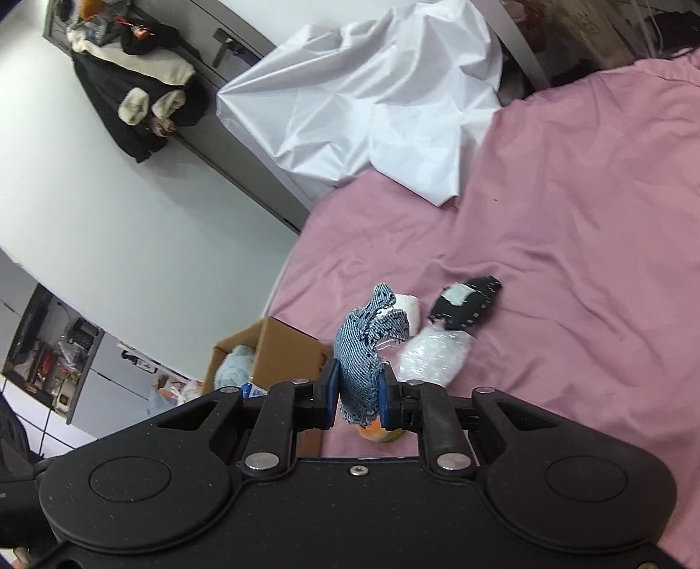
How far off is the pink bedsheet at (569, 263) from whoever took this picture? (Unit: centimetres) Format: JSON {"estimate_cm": 21.2}
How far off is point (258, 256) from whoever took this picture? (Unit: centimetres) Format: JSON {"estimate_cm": 160.7}
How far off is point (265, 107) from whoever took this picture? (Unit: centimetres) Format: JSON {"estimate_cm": 64.9}
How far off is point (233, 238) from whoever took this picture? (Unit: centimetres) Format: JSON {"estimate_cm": 151.9}
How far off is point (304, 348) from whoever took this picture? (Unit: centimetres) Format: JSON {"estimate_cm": 34.9}
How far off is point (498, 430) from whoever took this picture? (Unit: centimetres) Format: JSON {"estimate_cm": 6.6}
